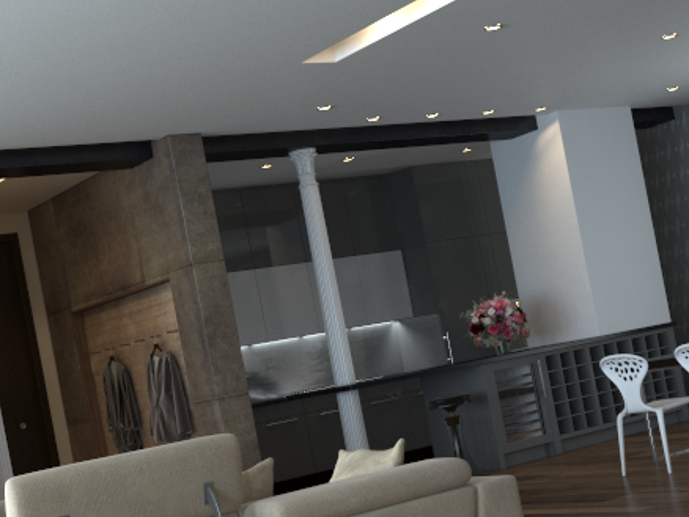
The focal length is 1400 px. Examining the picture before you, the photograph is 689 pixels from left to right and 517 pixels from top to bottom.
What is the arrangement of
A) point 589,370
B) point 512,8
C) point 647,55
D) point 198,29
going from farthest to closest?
point 589,370 → point 647,55 → point 512,8 → point 198,29

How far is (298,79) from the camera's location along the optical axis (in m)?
9.24

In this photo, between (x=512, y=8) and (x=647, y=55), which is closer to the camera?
(x=512, y=8)

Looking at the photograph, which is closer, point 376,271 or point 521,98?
point 521,98

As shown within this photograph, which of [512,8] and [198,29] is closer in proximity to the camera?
[198,29]

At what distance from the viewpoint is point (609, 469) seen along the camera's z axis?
9999 millimetres

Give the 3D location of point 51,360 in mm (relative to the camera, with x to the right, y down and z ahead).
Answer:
(-2633, 924, 12657)

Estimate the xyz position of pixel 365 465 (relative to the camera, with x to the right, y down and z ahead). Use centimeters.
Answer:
(8, 81, 542)

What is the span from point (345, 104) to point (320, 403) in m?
3.86

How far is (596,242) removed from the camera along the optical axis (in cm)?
1252

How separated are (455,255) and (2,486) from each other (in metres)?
6.18

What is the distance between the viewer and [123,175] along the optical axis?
11059 millimetres

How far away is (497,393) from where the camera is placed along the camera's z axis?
11.7 m

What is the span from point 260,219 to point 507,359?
3256mm

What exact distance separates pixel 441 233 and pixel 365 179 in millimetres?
962

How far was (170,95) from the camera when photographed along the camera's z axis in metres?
9.03

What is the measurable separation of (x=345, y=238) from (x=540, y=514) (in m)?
6.41

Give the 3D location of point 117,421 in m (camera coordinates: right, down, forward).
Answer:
(-1.91, 1.38, 11.80)

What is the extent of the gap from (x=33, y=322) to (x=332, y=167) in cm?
317

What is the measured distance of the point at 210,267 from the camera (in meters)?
10.4

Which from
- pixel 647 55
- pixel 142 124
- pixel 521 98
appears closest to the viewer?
pixel 142 124

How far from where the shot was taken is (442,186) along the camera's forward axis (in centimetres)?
1456

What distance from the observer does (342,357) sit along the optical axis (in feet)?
37.2
